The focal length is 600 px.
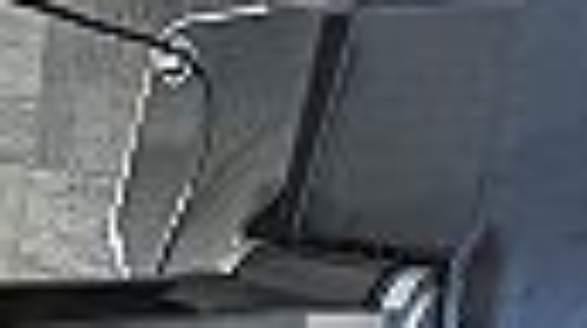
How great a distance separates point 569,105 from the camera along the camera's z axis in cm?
46.0

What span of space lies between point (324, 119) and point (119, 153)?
63.9 centimetres

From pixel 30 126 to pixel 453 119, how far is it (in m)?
1.019

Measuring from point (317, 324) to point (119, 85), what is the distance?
0.920 m

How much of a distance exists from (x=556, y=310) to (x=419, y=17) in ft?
1.046

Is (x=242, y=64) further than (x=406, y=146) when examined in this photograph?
Yes

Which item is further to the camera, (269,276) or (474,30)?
(474,30)

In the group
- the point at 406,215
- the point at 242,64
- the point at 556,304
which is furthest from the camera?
the point at 242,64

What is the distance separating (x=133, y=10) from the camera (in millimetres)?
1164

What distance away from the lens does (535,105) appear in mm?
474

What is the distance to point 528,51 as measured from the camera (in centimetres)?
49.1

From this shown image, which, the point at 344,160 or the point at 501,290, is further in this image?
the point at 344,160

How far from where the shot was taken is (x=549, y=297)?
1.399 feet

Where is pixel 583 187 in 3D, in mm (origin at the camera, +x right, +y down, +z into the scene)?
(217, 18, 437)

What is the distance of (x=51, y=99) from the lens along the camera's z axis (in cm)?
126.0

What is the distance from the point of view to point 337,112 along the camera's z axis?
0.614 metres

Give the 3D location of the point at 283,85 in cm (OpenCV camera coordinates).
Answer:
(-0.9, -7.8, 61.8)

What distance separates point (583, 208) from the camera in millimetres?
433

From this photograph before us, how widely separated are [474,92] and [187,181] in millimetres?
310

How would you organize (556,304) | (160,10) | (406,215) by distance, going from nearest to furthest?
(556,304) < (406,215) < (160,10)

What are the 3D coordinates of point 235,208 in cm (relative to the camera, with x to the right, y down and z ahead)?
(-5.8, 4.6, 60.9)

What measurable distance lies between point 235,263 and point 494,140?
9.24 inches

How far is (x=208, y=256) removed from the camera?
611mm
